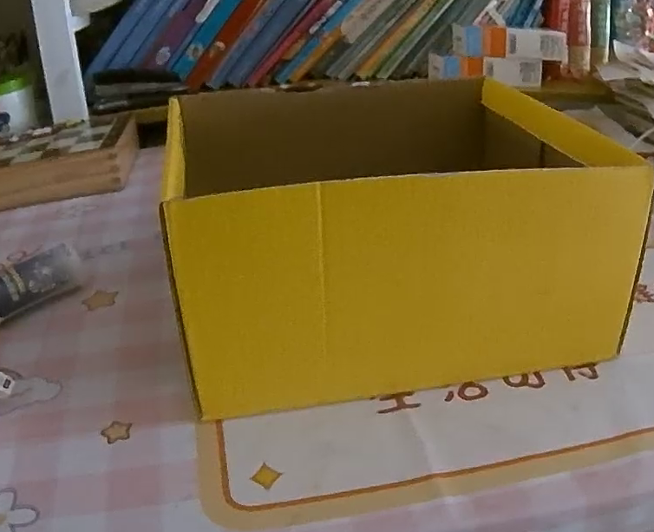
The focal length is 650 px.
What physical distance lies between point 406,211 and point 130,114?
531mm

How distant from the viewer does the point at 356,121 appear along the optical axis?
47.0 cm

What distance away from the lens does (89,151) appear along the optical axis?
1.962ft

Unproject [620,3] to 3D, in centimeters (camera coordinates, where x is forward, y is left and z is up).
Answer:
(83.8, -42.9, 40.4)

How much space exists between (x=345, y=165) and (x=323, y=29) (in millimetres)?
400

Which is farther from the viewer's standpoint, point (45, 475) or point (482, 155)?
point (482, 155)

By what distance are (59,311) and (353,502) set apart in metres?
0.26

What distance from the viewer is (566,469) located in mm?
276

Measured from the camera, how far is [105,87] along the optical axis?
0.76 metres

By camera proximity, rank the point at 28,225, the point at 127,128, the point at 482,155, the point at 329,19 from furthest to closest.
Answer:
1. the point at 329,19
2. the point at 127,128
3. the point at 28,225
4. the point at 482,155

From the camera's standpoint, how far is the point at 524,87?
2.691 feet

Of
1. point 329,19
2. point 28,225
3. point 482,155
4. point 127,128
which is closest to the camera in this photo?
point 482,155

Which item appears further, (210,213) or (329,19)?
(329,19)

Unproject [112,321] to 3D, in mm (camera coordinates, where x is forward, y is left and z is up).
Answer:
(401, 138, -33)

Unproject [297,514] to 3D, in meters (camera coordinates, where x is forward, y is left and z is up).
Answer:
(0.259, 0.012, -0.104)

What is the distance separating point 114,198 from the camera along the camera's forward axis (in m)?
0.60

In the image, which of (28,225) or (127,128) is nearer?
(28,225)

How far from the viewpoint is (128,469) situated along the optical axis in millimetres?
283

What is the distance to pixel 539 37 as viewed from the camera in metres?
0.80

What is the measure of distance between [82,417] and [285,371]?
113 millimetres

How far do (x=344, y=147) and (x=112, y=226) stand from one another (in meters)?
0.21

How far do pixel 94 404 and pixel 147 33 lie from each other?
1.935 ft

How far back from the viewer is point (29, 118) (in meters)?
0.78
